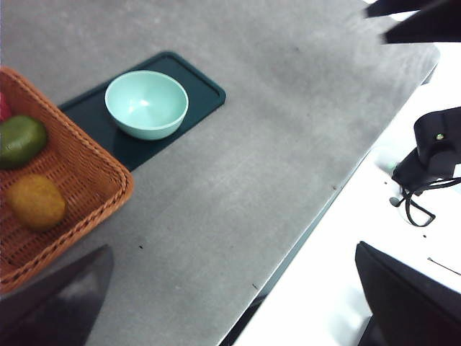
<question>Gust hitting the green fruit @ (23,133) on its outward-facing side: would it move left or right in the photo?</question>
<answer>right</answer>
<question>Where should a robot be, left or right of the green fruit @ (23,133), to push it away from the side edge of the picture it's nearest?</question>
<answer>left</answer>
